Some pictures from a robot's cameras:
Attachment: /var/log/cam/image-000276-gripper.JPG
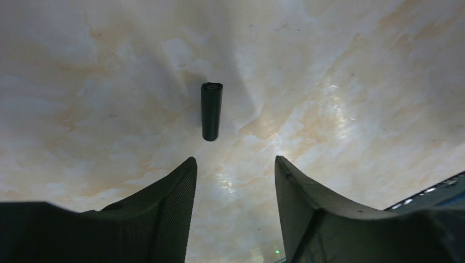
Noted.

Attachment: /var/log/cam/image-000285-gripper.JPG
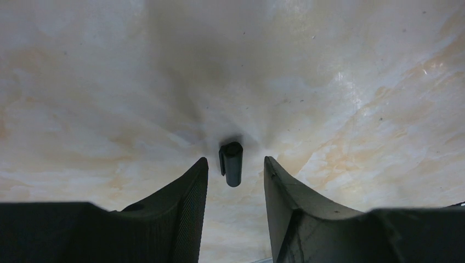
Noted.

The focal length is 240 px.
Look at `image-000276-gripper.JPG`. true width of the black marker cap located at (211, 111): 12 millimetres
